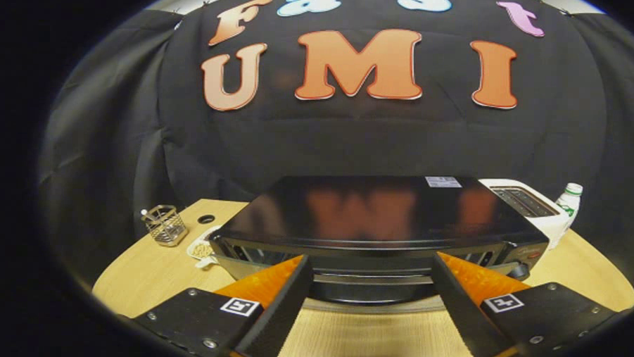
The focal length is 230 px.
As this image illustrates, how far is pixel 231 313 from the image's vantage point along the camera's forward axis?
0.077 meters

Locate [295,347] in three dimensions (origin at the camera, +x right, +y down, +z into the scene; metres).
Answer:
(-0.052, 0.280, 0.247)

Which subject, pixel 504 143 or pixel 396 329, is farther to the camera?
pixel 504 143

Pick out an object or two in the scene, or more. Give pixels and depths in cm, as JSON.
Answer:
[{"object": "toaster oven", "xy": [376, 228], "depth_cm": 24.5}]

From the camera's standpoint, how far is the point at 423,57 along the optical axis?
1.736 ft

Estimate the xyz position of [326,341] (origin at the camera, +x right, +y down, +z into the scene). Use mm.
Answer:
(-5, 273, 257)

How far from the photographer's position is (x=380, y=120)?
64.6 centimetres

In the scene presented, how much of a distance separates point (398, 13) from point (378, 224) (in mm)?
689

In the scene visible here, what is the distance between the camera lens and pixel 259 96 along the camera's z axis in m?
0.713

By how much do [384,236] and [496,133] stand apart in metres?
0.639

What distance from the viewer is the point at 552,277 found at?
23.8 centimetres

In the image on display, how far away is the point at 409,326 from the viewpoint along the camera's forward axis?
0.855 ft

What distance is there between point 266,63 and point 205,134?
403 mm

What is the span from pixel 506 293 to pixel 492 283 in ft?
0.043

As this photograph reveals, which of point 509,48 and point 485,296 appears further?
point 509,48

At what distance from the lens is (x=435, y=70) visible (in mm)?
537

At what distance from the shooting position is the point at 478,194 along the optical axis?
300 mm

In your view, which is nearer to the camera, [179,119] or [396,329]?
[396,329]
